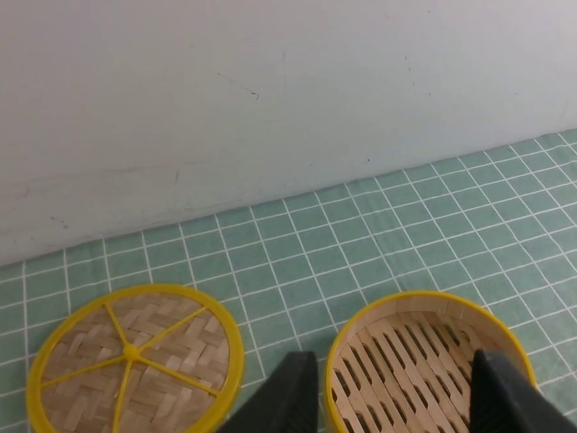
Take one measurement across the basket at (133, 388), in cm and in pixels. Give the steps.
True size: about 22.5 cm
Edge pixels: (29, 374), (241, 374)
Size in the image = 241 - 29 = 212 px
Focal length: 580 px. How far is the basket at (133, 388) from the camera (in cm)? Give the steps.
Distance from the camera = focal length * true size / size in the image = 580 * 22.5 / 212 = 61.6 cm
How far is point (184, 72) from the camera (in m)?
0.655
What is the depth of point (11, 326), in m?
0.693
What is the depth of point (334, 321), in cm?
72.1
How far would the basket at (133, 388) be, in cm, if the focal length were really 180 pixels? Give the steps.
Distance from the camera = focal length * true size / size in the image = 180 * 22.5 / 212 = 19.1 cm
